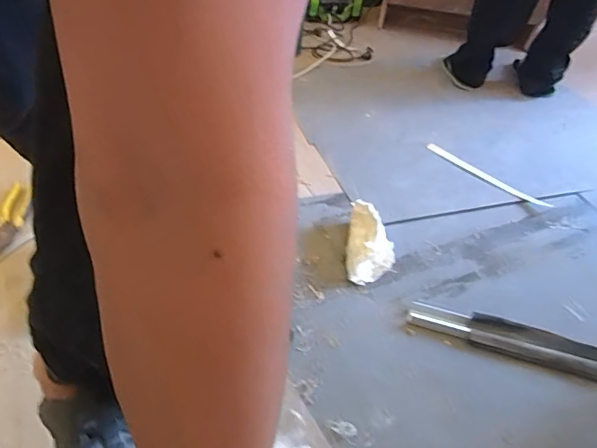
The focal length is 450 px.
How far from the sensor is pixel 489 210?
113.5 centimetres

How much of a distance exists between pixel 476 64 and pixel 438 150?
0.476m

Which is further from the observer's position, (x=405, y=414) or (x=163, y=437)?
(x=405, y=414)

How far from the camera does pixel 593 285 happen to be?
3.158 feet

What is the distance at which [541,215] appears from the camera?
1107 millimetres

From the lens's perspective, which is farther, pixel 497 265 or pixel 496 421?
pixel 497 265

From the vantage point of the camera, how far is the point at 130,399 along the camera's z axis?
0.177 m

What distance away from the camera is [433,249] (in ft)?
3.289

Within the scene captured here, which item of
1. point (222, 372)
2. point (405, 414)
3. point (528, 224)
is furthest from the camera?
point (528, 224)

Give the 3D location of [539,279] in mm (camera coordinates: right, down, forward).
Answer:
(485, 113, 964)

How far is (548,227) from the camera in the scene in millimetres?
1080

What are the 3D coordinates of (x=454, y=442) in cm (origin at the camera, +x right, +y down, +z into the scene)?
(23.0, 32.4, 69.5)

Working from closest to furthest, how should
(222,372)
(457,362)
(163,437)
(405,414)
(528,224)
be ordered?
(222,372) < (163,437) < (405,414) < (457,362) < (528,224)

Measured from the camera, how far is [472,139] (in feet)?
4.480

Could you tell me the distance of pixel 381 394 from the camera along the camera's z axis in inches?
29.33

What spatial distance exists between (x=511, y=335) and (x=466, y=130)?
2.541ft

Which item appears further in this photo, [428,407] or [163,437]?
[428,407]

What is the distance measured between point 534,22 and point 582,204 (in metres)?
0.762

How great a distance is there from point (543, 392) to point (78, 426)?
717 millimetres

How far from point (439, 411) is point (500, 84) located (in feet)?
4.445

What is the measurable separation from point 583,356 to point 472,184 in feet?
1.740

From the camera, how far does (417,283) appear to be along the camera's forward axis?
3.028 feet

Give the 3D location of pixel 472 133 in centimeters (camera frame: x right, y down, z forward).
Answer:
(51.3, -26.9, 139.5)
